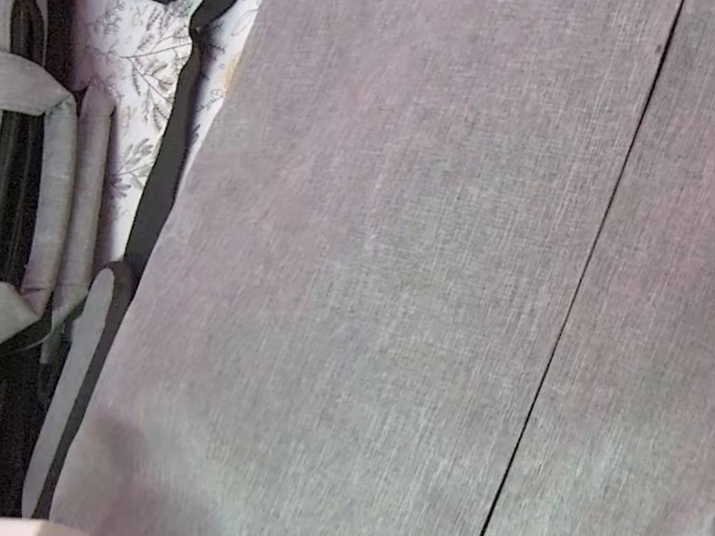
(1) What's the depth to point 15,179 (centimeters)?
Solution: 49.5 centimeters.
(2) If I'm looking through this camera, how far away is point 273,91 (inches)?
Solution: Roughly 11.7 inches.
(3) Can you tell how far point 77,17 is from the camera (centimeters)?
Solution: About 60.2 centimeters from the camera.
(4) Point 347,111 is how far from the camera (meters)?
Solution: 0.253 meters from the camera.
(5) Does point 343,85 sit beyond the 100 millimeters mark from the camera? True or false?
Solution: True
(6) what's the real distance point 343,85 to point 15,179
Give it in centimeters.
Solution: 30.4 centimeters
